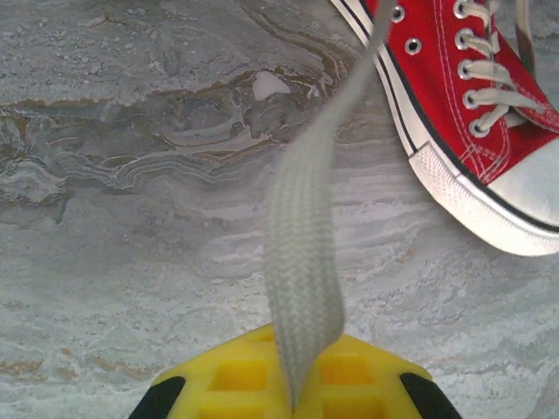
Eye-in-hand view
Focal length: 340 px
Seen from the camera, which is farther off, the point at (267, 85) or the point at (496, 141)? Reply in plain English.
=> The point at (267, 85), it's more distant.
What distance separates the point at (101, 17) from the point at (114, 94) (inches)? Reply in plain English.
=> Somewhere around 1.9 inches.
What is the depth value of the point at (101, 17) (inches)? Reply in plain English.
=> It's about 7.7 inches away.
The point at (114, 94) — depth (inches)? Reply in plain English.
=> Somewhere near 7.4 inches.
Find the real distance, not the image one, between the point at (131, 207) and the point at (496, 141). (in inches) Reply in plain English.
=> 7.4 inches or so.
Is the point at (141, 37) less than 5 inches away from where the picture was taken? Write 1 for yes and 0 for no.
=> 0
